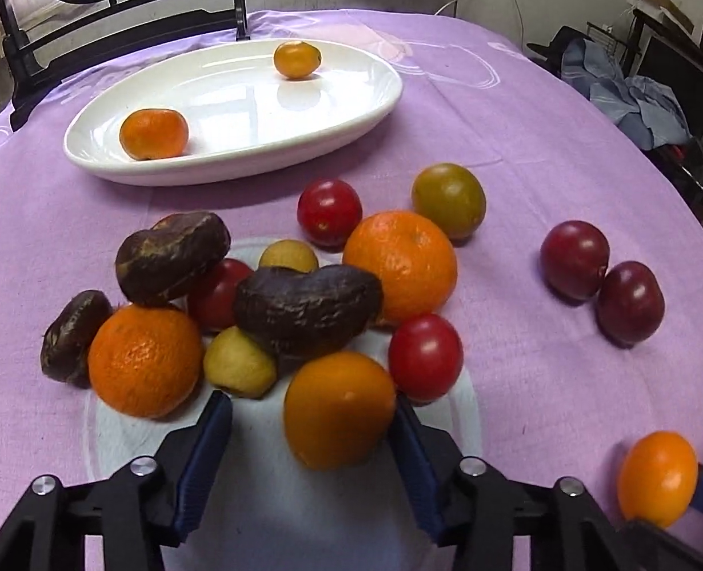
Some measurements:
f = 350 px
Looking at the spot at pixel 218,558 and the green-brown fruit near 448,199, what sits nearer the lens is the spot at pixel 218,558.
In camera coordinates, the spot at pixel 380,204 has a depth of 189 mm.
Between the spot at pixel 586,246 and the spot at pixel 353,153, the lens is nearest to the spot at pixel 586,246.
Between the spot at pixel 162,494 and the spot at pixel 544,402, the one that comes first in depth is the spot at pixel 162,494.
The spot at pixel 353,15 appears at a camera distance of 438 mm.
